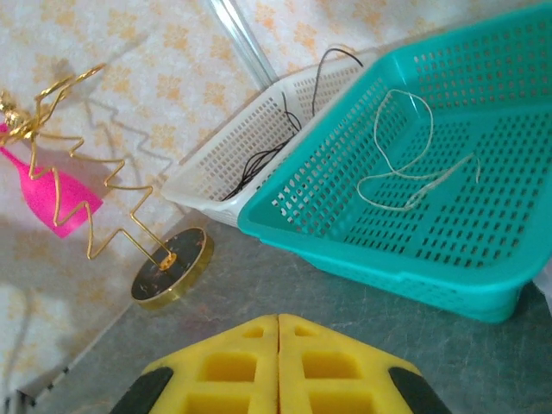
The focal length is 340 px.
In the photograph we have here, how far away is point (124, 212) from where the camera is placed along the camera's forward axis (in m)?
0.62

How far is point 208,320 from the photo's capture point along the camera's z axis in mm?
421

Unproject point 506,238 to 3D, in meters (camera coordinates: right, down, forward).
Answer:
(0.194, 0.029, 0.286)

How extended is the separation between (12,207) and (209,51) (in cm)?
44.5

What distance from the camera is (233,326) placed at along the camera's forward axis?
15.34 inches

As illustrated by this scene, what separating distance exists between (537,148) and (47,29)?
2.245 ft

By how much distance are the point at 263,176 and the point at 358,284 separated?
6.28 inches

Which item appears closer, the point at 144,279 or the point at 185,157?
the point at 144,279

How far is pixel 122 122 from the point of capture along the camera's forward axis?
600mm

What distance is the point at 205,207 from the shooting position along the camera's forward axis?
1.378ft

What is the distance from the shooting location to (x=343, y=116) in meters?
0.42

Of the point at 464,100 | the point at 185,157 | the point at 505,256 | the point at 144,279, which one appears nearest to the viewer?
the point at 505,256

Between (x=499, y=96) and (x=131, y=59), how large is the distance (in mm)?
578

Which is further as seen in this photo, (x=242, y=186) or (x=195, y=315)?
(x=242, y=186)

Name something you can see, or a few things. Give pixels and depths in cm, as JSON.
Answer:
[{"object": "teal basket", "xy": [387, 275], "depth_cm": 20.0}, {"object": "white basket", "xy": [258, 130], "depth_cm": 66.7}]

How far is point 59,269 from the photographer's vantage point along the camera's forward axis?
0.57m

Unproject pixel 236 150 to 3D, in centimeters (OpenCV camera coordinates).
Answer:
(-8.2, -10.2, 64.4)

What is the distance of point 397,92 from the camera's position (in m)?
0.47
